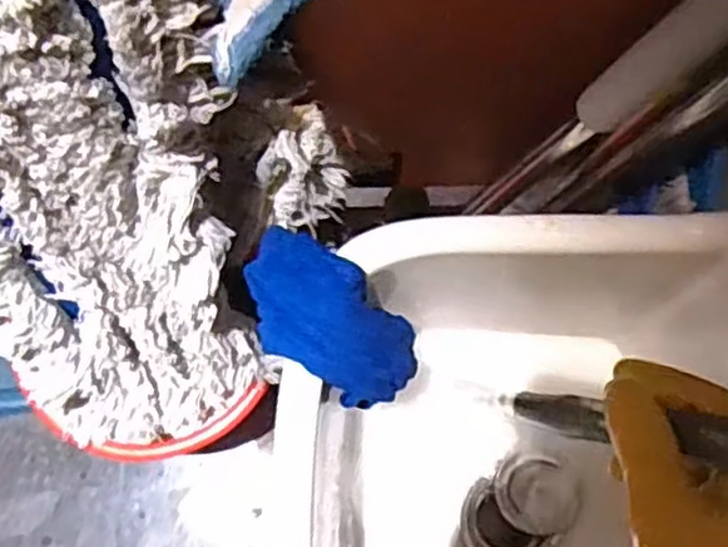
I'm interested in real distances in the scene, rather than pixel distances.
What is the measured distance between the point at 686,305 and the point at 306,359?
1.036 ft

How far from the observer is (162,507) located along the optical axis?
1166 millimetres

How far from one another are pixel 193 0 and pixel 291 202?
366 mm

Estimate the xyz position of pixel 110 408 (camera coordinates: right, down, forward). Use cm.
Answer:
(-28.1, 15.0, 90.3)

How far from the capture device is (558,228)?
62.1 cm

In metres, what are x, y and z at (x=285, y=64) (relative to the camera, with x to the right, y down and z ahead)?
(-0.066, -0.173, 0.682)

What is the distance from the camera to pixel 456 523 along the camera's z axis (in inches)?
33.78

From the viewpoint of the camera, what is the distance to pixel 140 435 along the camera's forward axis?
3.068ft

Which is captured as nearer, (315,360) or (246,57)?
(246,57)

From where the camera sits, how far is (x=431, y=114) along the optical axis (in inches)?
40.79

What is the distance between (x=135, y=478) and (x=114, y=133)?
73.1cm

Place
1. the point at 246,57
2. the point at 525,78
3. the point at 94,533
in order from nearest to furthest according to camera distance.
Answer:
the point at 246,57 → the point at 525,78 → the point at 94,533

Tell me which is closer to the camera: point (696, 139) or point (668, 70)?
point (668, 70)

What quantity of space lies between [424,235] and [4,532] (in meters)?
0.86

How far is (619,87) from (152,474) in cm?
89.2

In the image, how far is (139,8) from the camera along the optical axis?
490 mm

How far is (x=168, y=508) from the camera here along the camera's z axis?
116.9cm

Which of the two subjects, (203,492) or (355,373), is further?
(203,492)

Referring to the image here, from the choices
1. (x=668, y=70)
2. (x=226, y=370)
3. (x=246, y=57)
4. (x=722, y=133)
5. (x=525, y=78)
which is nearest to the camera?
(x=246, y=57)

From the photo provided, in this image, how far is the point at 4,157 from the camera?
0.54 metres

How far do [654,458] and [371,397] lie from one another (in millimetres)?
313

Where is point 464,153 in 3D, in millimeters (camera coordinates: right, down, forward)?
(126, -151, 1052)

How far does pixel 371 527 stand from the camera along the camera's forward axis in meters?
0.85
